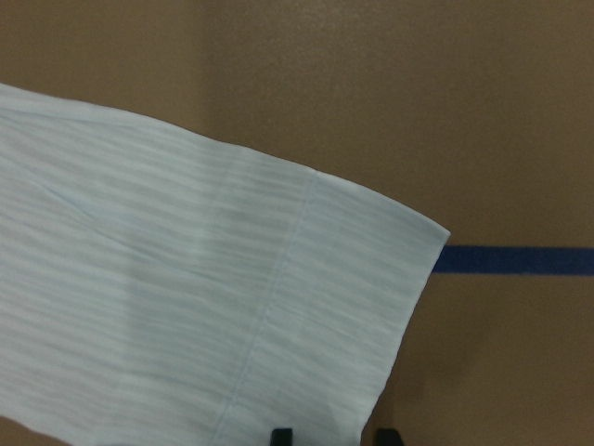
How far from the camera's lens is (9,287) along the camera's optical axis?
0.156 meters

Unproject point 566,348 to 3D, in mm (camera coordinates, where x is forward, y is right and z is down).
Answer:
(155, 97, 46)

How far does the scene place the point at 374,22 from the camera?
15.2cm

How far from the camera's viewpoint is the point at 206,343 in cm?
15.6

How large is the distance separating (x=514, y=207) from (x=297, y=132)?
8.2cm

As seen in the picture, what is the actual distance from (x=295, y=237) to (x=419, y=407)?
0.251 ft

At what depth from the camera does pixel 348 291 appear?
0.154 m

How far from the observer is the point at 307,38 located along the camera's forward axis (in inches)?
6.02

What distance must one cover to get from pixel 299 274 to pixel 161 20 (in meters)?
0.103

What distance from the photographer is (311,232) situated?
6.07 inches

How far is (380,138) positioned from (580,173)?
0.239 feet

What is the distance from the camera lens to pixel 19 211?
0.156 metres

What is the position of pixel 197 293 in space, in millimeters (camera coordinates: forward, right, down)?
(155, -36, 26)

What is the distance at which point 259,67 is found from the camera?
0.153 meters
